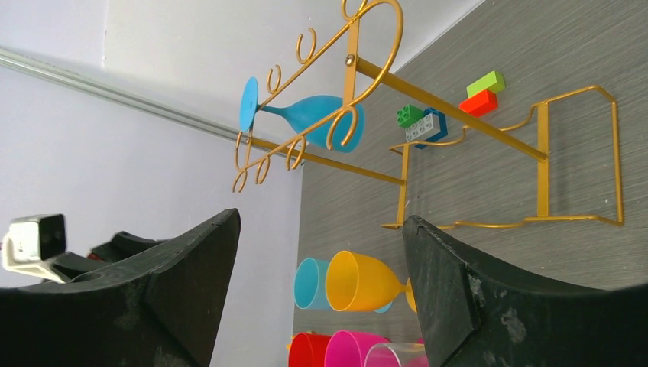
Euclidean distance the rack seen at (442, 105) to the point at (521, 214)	24.3 cm.
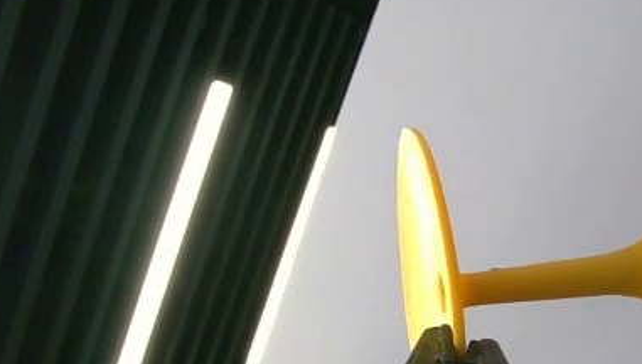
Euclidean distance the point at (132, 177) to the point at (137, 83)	30.3 cm.
